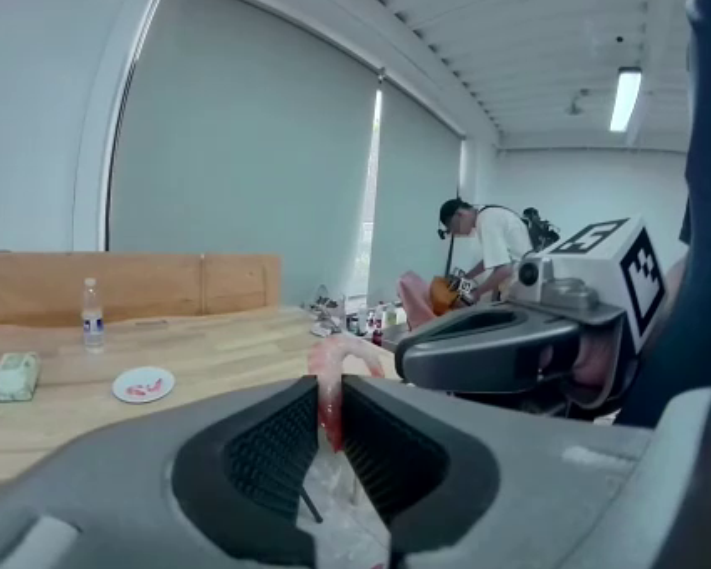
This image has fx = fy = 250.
<question>Give the pixel coordinates of a shrimp.</question>
<answer>(332, 395)</answer>
<question>Find a plate and give the pixel.</question>
<answer>(143, 384)</answer>
